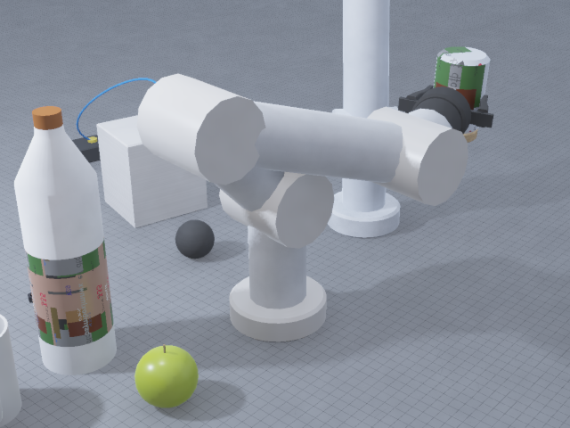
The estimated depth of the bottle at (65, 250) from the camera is 0.954 m.
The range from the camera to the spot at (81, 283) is 0.979 m.
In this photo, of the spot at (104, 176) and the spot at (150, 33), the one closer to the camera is the spot at (104, 176).
